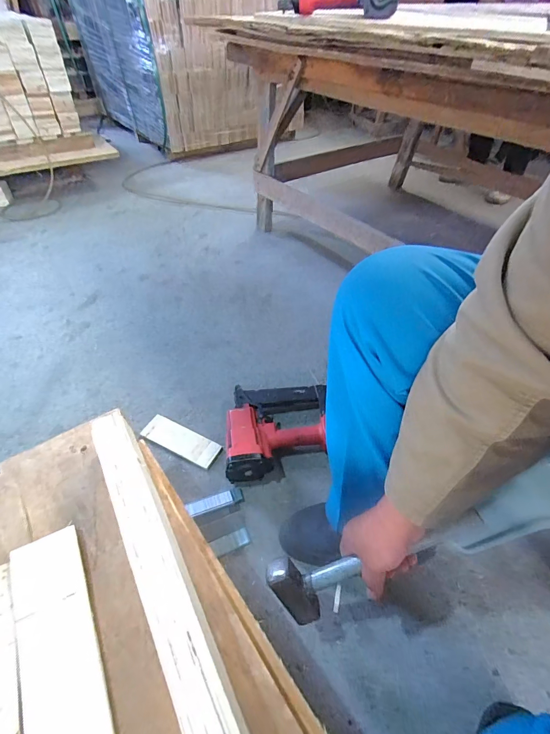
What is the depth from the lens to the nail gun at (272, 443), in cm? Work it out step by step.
Edges: (225, 435), (325, 435)
Actual size parallel to the image plane ≈ 22.2 cm
Size in pixels = 325 − 225 = 100 px
Focal length ≈ 350 px
Distance from the camera = focal length × actual size / size in pixels = 350 × 22.2 / 100 = 77.7 cm
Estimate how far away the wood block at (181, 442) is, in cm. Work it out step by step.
Edges: (146, 424), (215, 459)
Actual size parallel to the image plane ≈ 17.3 cm
Size in pixels = √((215 − 146)² + (459 − 424)²) = 77 px
Distance from the camera = focal length × actual size / size in pixels = 350 × 17.3 / 77 = 78.6 cm
